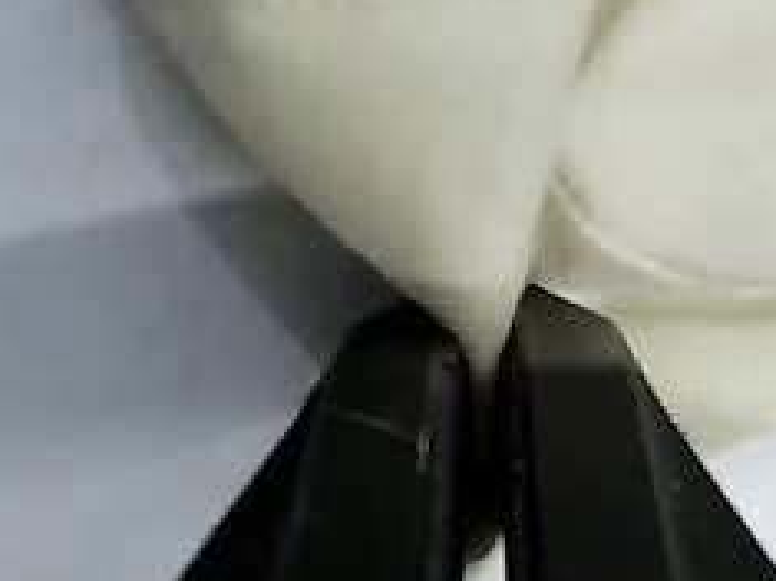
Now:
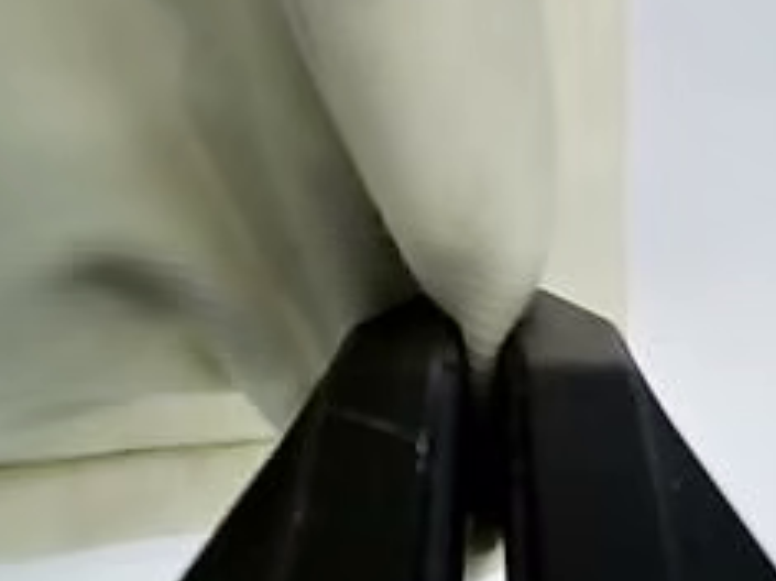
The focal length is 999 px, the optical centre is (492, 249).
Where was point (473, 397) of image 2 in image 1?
on the gripper
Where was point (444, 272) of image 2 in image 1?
moved
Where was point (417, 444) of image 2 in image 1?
on the gripper
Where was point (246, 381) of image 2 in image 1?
out of view
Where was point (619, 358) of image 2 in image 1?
on the gripper
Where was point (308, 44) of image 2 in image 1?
moved
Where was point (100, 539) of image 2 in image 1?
out of view
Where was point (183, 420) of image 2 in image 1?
out of view
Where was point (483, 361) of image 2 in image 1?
on the gripper
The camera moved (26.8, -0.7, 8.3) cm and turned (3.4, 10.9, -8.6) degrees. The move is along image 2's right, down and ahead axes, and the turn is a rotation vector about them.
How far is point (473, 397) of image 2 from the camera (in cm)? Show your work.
Match in image 1: it moves with the camera, so can't triangulate
Depth by eye ~ 7.8 cm
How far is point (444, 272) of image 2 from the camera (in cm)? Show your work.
Match in image 1: it moved, so can't triangulate
Depth by eye ~ 8.1 cm
